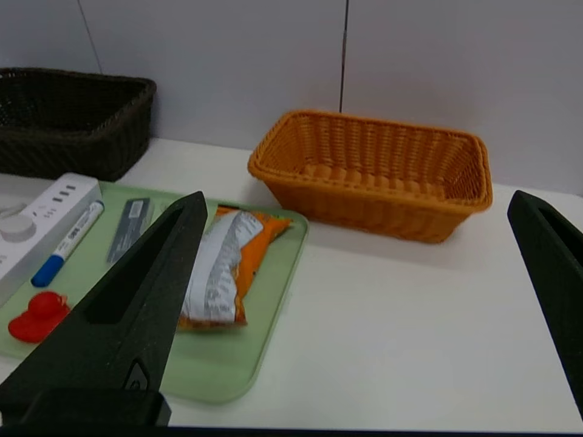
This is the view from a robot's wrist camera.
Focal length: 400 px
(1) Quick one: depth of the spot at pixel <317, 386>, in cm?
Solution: 35.0
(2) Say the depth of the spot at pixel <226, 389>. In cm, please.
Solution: 34.9
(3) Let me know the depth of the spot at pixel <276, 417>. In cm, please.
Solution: 32.9
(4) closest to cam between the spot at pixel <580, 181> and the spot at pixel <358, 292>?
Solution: spot at pixel <358, 292>
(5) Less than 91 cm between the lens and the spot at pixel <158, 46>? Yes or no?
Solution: Yes.
